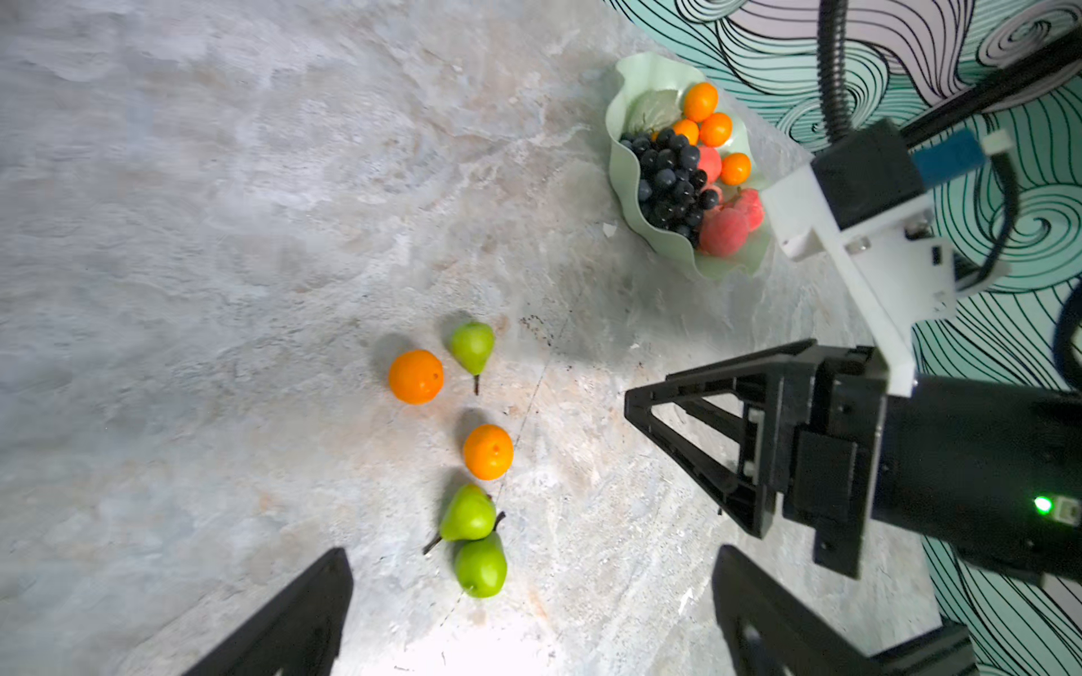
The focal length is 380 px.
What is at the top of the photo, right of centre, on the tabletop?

A bowl of fruit

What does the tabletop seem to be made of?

It looks like stone, or a surface with a stone-like finish.

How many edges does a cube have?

12

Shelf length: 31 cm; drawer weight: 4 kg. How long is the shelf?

31 cm

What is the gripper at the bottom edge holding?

Nothing

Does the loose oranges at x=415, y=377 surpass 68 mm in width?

No

